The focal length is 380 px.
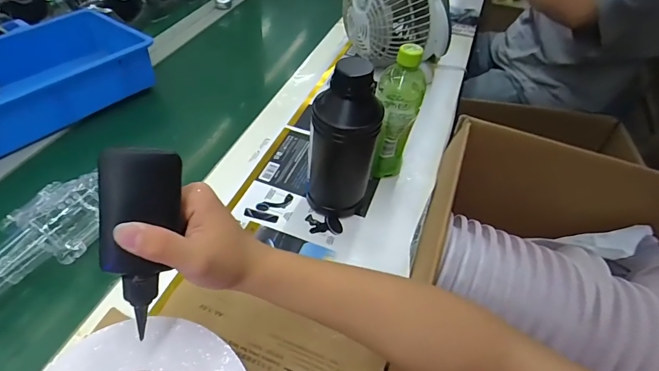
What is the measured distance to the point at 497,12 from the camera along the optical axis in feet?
4.702

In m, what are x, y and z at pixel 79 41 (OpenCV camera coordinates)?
(-0.567, -0.326, 0.800)

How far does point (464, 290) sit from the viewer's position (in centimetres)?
52.0

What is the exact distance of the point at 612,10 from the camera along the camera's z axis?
766mm

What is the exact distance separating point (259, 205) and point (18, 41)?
0.656m

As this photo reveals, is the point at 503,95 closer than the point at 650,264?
No

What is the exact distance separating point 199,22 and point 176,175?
2.818ft

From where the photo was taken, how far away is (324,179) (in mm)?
520

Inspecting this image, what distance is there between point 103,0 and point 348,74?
0.786 metres

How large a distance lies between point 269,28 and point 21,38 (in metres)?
1.942

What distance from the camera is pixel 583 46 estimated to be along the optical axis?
88.4 cm

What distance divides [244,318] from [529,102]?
3.378 ft

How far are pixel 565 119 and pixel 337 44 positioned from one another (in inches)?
23.77

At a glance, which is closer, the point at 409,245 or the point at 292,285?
the point at 292,285

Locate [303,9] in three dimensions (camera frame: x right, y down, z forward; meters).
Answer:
(-0.169, -1.060, 2.300)

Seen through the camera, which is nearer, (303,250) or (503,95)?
(303,250)

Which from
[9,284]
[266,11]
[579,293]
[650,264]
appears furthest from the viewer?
[266,11]

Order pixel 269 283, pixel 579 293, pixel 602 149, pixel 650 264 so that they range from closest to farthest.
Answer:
1. pixel 269 283
2. pixel 579 293
3. pixel 650 264
4. pixel 602 149

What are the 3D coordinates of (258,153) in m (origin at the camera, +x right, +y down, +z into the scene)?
(-0.126, -0.055, 0.643)

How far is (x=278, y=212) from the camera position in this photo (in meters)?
0.552

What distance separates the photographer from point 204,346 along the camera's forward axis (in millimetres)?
313

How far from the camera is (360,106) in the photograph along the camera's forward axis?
1.451 feet

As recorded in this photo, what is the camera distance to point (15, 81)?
0.740 m
